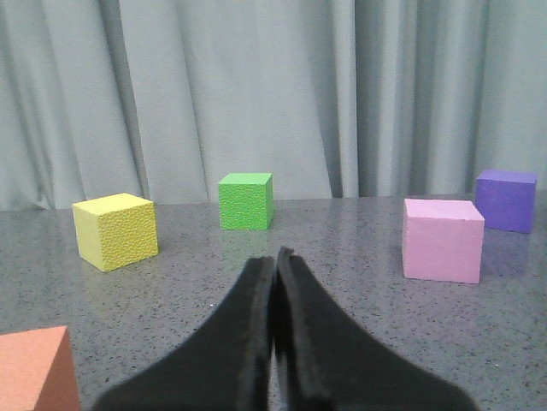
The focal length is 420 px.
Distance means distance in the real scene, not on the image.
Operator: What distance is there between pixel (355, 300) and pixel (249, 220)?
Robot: 205 mm
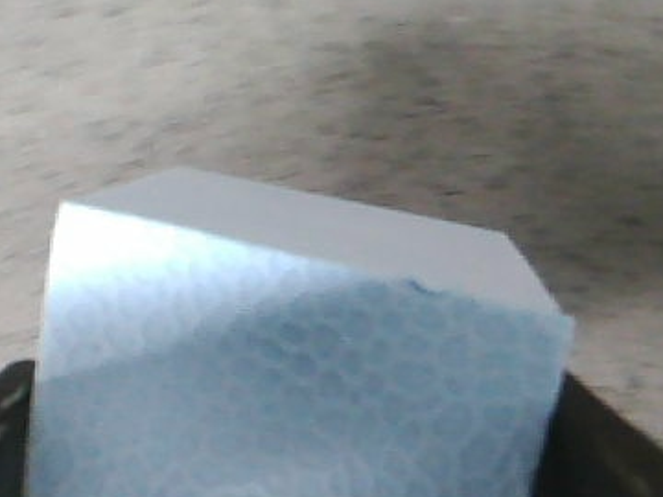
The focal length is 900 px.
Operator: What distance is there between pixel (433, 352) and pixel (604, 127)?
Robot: 144 mm
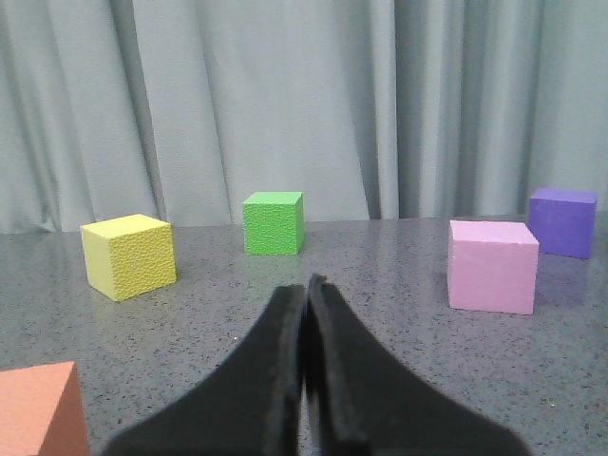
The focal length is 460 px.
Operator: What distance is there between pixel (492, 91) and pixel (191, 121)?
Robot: 411 mm
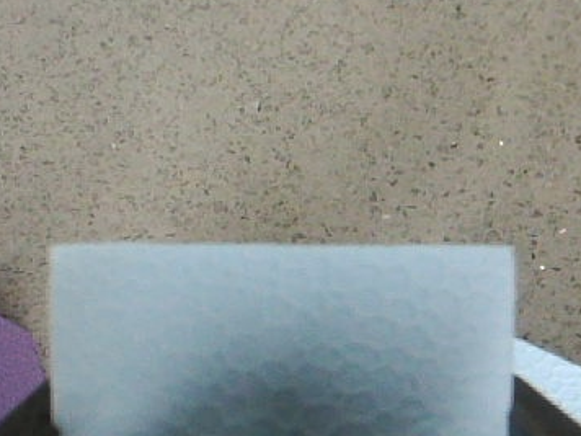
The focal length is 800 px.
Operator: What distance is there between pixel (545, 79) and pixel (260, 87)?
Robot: 109 mm
